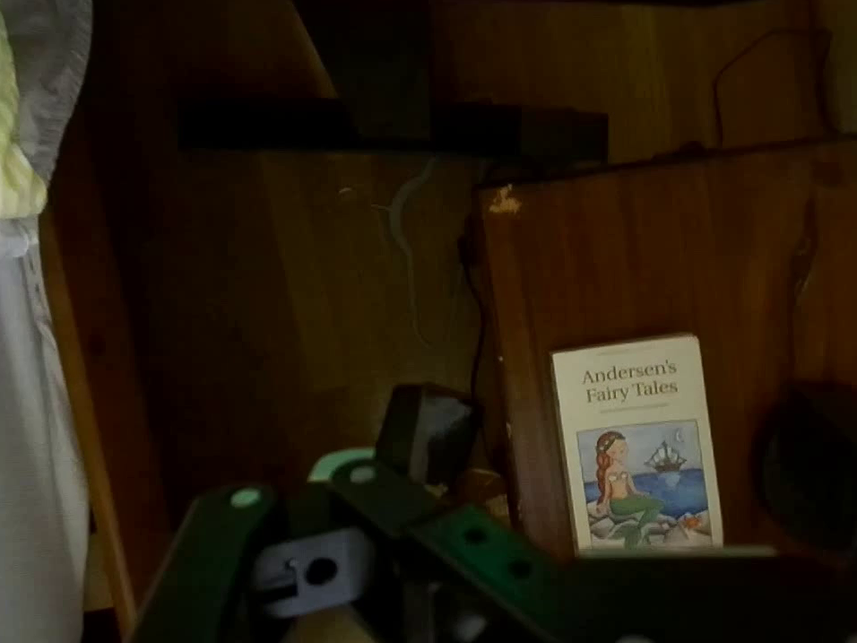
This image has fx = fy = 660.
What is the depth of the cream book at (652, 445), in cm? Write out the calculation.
Real size ≈ 12.8 cm
Edge pixels: (563, 457), (710, 438)
Apparent size = √((710 − 563)² + (457 − 438)²) = 148 px
Depth = focal length × real size ÷ apparent size = 660 × 12.8 ÷ 148 = 57.1 cm
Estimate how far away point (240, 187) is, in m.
1.075
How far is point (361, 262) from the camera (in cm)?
109.6
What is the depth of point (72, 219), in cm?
57.0
